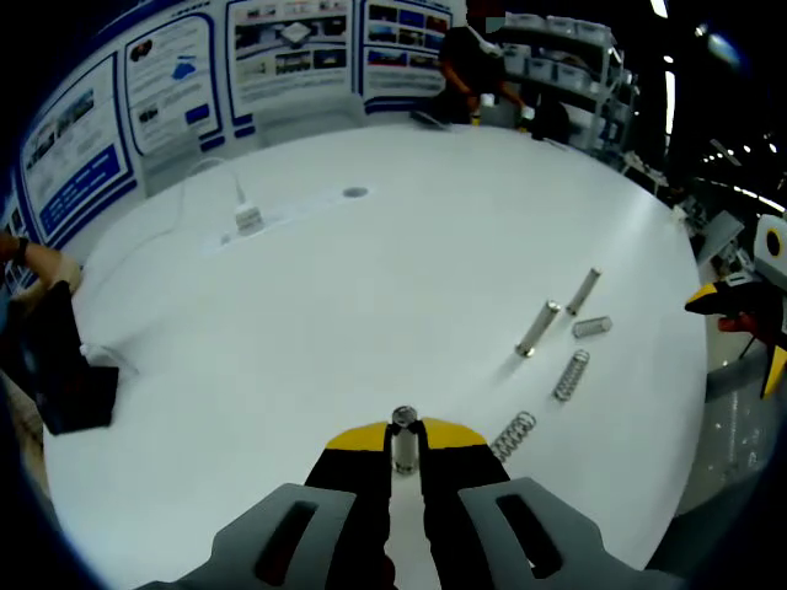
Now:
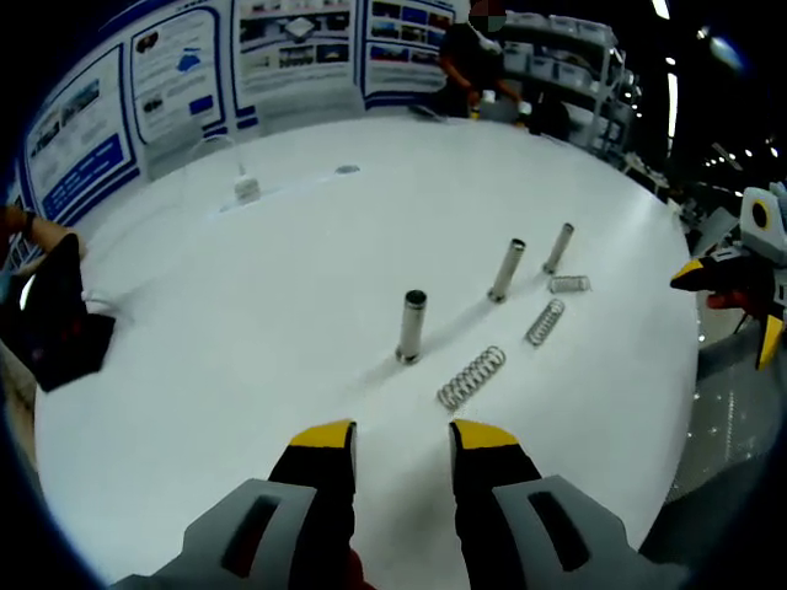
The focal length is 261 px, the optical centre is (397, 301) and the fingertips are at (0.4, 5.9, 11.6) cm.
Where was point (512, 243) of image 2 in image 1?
[546, 303]
